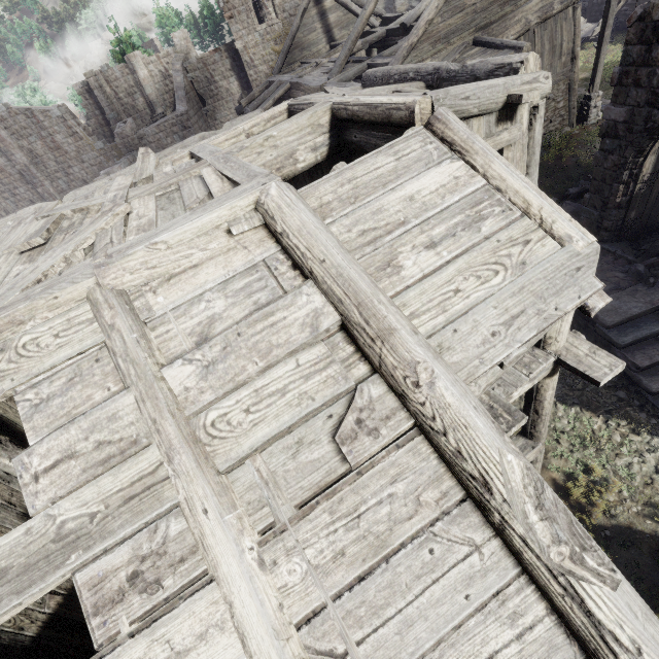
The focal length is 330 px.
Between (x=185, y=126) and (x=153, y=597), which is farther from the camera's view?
(x=185, y=126)

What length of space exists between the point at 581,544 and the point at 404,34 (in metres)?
23.6

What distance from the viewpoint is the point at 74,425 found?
9.93 feet

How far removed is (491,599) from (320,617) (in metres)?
1.29

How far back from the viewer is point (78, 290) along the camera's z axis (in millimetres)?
3414

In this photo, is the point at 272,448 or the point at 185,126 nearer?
the point at 272,448

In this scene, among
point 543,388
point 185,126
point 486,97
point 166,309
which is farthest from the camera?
point 185,126

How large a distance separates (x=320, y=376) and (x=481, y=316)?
1.72 m

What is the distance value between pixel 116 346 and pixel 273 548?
2.35 m

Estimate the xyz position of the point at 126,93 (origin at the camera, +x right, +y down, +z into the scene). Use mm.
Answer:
(-20078, -23331, 32531)

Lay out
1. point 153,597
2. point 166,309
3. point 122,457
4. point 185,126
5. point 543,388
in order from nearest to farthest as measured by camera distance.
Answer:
point 153,597 → point 122,457 → point 166,309 → point 543,388 → point 185,126

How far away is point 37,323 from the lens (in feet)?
11.2

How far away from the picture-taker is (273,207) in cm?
354

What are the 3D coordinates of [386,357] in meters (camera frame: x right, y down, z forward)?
(0.51, 0.25, 2.96)

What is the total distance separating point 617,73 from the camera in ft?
27.8

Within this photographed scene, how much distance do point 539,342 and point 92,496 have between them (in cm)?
554

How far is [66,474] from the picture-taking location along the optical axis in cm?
290

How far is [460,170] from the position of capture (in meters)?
4.03

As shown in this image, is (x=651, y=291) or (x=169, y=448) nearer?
(x=169, y=448)

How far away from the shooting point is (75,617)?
3.79m

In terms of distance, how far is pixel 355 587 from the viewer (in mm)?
2537

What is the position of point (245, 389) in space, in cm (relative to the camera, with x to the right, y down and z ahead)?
(-78, 56, 307)

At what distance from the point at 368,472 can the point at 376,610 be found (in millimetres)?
954
